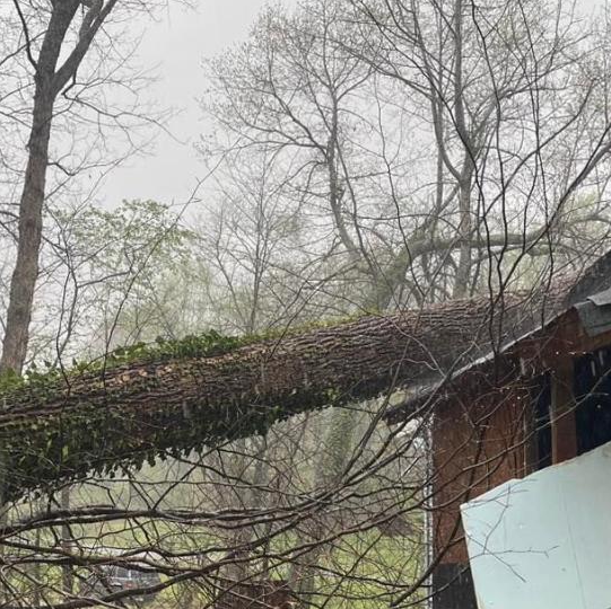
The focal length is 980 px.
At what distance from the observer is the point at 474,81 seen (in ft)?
57.2

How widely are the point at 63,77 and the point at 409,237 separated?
605cm

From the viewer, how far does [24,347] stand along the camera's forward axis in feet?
43.9

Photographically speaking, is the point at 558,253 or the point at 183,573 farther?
the point at 558,253

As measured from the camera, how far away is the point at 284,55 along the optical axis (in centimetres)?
2142

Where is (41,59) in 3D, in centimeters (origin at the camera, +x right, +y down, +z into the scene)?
(-394, -364, 1466)

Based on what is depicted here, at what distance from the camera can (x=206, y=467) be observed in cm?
522

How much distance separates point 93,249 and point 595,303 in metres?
14.7

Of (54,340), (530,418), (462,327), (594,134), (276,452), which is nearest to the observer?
(54,340)

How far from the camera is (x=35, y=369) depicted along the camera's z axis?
6881mm

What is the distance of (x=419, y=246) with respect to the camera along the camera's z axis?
605 inches

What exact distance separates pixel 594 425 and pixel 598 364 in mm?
937

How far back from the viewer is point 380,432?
13.9 metres

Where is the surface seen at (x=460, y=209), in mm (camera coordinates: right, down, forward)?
(2555, -1565, 16714)

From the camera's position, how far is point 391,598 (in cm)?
495

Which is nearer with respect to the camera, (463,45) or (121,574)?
(121,574)

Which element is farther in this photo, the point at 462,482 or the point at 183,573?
the point at 462,482

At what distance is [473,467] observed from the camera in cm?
429

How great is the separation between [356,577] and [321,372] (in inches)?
153

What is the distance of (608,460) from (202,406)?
10.3 feet

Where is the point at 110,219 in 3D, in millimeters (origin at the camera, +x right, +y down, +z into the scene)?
(-3712, -1613, 18529)

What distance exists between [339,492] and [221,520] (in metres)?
0.64

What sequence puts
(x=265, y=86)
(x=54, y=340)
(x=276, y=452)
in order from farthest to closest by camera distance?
(x=265, y=86) → (x=276, y=452) → (x=54, y=340)
